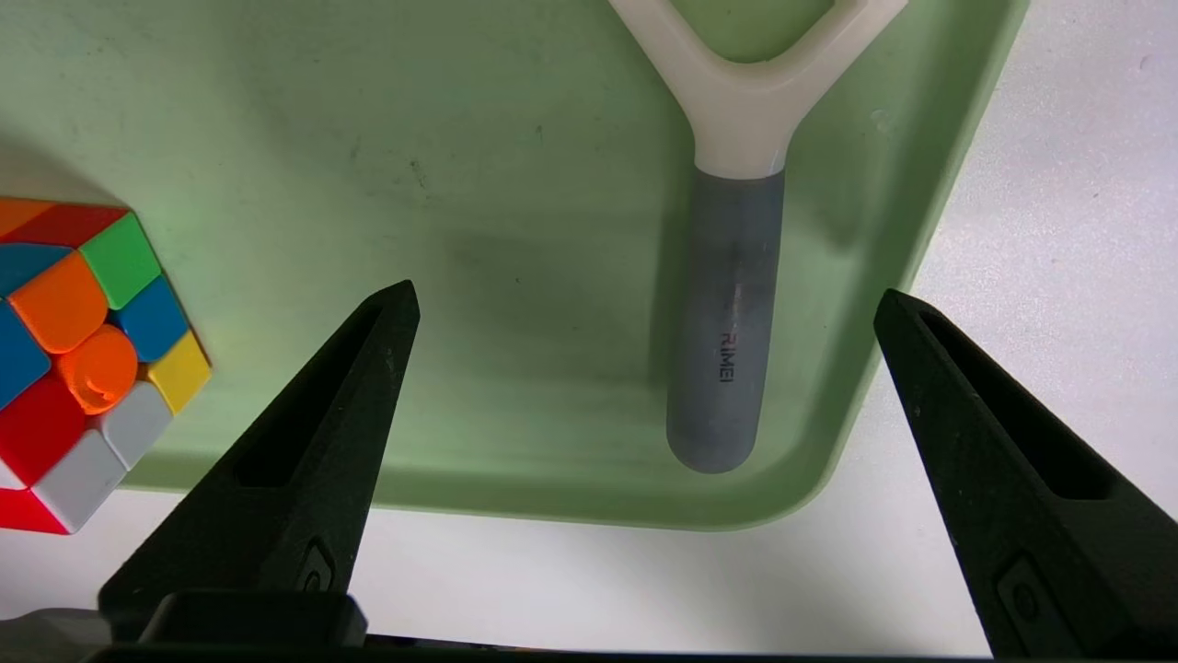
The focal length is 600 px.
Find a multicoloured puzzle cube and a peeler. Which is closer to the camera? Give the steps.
Multicoloured puzzle cube: pixel (104, 365), depth ≈ 13.9 cm
Peeler: pixel (746, 102), depth ≈ 10.8 cm
Depths: 10.8 < 13.9
Answer: peeler
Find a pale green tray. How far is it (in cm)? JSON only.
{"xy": [350, 145], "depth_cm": 13.1}
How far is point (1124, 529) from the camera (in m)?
0.07
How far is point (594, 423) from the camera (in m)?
0.18
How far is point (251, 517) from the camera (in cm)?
6.8
